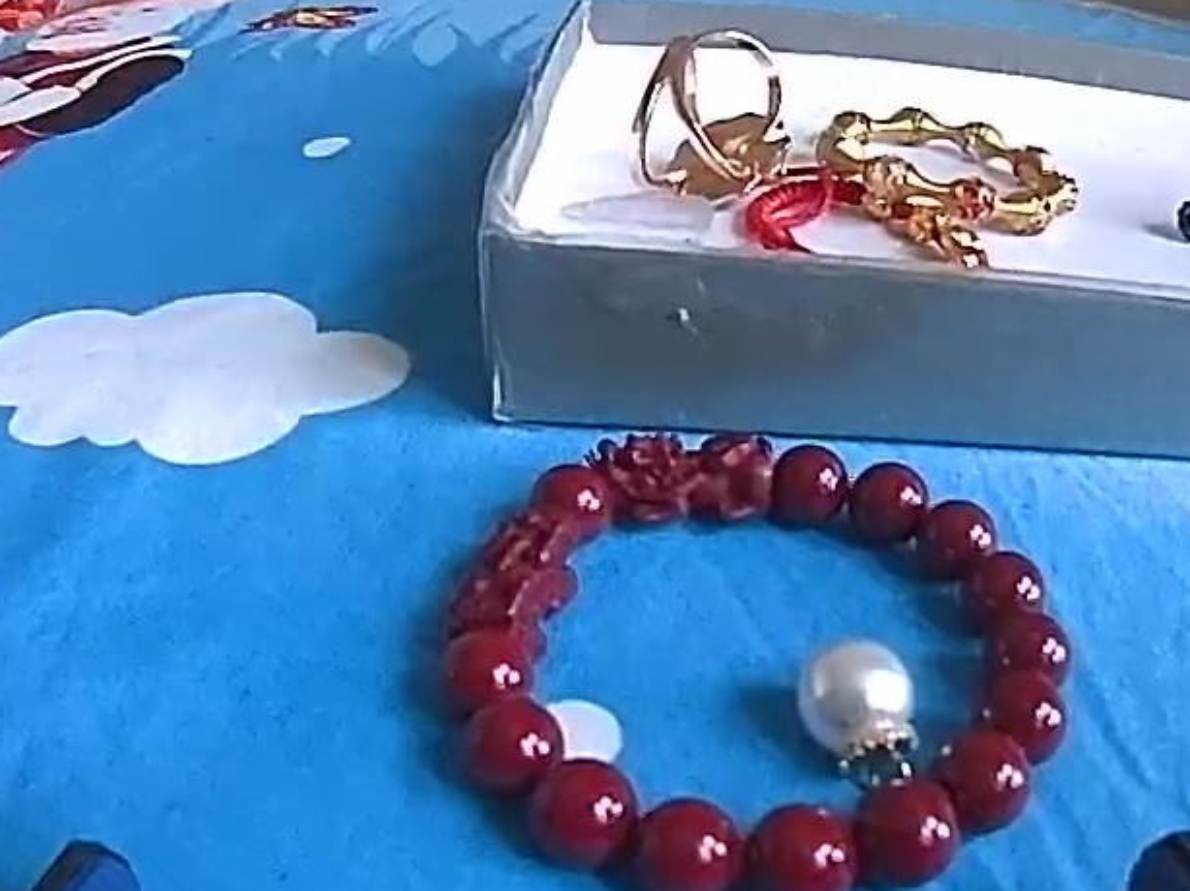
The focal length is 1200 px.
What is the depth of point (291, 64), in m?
0.37
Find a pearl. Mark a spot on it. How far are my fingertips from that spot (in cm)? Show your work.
Where the fingertips would meet: at (632, 832), depth ≈ 13.1 cm
Pearl: at (849, 692), depth ≈ 13.6 cm
Ahead = object depth - fingertip depth = 13.6 - 13.1 = 0.5 cm
Right of the fingertips ≈ 2.5 cm
Down from the fingertips ≈ -1.5 cm
Total distance = √(ahead² + right² + down²) = √(0.5² + 2.5² + (-1.5)²) = 3.0 cm
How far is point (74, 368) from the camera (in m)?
0.21
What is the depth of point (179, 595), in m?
0.16
